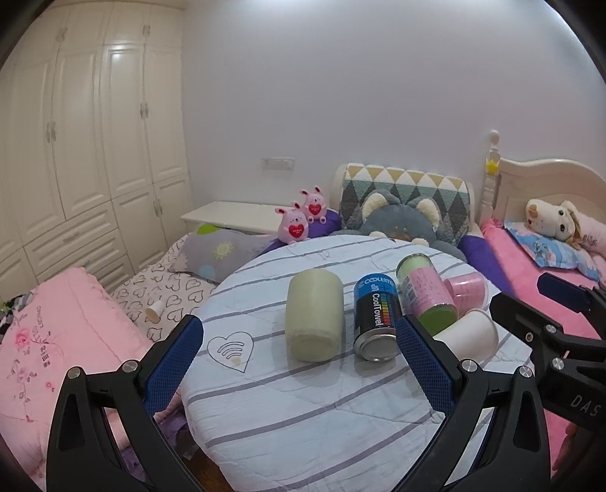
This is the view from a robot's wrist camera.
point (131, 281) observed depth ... 1102 millimetres
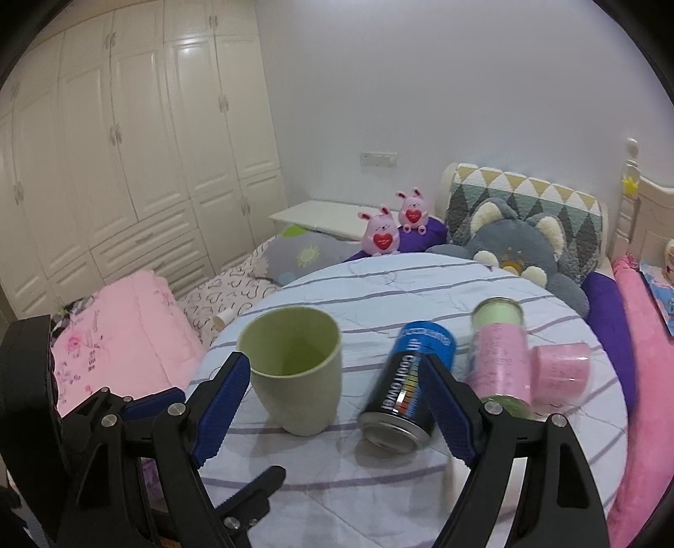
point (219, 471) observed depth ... 175 millimetres
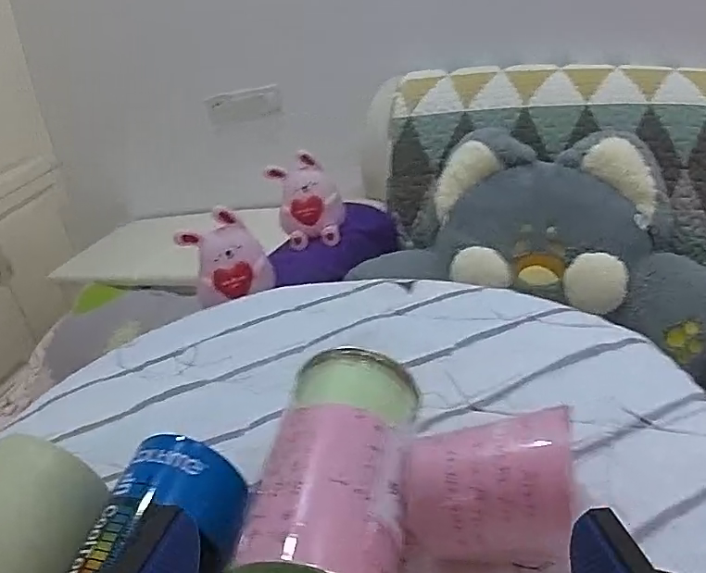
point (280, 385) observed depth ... 374 millimetres
